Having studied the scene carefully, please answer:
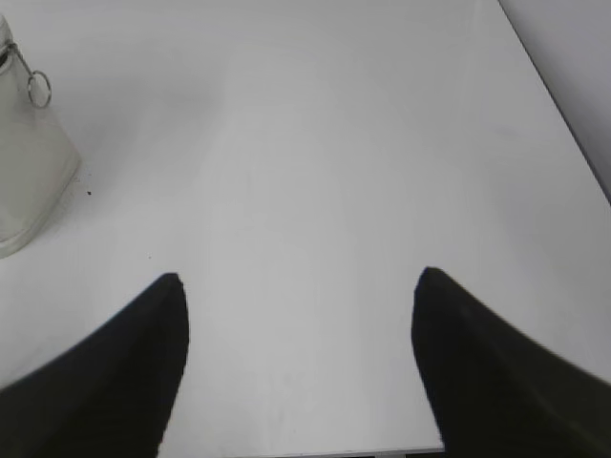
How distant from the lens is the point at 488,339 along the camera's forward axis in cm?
8.5

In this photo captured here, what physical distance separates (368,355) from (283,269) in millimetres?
97

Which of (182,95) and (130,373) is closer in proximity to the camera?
(130,373)

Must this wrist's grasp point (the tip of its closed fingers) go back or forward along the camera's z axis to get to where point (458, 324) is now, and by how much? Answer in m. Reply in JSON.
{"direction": "back", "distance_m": 0.029}

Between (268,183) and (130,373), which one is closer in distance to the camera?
(130,373)

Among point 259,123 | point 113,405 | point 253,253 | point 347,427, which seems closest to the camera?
point 113,405

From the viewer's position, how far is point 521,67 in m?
0.55

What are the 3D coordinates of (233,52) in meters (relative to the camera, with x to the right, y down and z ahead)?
(-0.090, -0.194, 0.572)

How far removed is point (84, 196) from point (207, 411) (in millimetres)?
235

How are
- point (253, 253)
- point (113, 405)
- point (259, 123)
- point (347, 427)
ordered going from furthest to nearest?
point (259, 123) > point (253, 253) > point (347, 427) > point (113, 405)

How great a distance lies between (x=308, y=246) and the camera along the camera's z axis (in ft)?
1.31

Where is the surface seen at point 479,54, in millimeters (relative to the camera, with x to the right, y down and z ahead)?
(205, -187, 562)

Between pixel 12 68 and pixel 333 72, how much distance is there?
0.33 meters

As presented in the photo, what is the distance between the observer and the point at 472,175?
44.6 centimetres

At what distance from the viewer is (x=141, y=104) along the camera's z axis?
1.686 ft

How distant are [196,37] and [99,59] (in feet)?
0.39

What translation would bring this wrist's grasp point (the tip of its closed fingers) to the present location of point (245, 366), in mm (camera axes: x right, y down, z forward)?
(-43, 86, 216)

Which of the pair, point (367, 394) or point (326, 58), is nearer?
point (367, 394)

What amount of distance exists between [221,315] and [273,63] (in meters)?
0.32

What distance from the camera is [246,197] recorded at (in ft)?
1.42

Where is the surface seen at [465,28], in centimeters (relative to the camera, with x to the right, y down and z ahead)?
(19.9, -23.2, 59.6)

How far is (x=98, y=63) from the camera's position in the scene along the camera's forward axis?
1.837ft

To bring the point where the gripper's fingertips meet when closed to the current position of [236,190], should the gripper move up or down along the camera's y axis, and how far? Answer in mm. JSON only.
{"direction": "up", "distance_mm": 45}

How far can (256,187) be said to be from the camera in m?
0.44

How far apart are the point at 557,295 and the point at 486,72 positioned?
0.28 metres

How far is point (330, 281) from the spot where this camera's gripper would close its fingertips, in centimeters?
26.0

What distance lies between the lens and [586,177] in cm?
44.2
